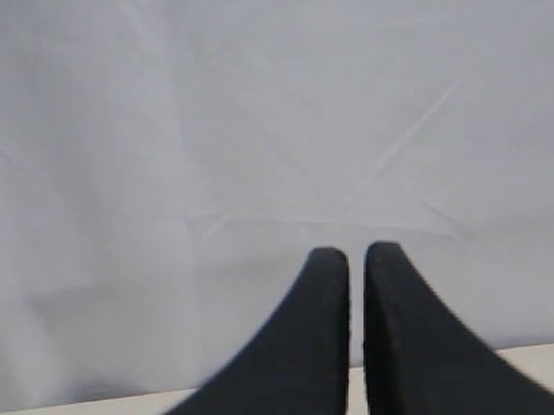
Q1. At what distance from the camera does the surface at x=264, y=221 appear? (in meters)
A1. 0.69 m

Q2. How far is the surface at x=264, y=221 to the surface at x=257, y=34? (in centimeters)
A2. 19 cm

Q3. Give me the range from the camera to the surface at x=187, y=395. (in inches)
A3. 29 in

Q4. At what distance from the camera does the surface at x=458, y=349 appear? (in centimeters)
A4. 8 cm

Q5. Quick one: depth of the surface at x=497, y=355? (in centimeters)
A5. 8 cm

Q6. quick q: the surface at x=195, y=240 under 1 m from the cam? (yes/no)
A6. yes

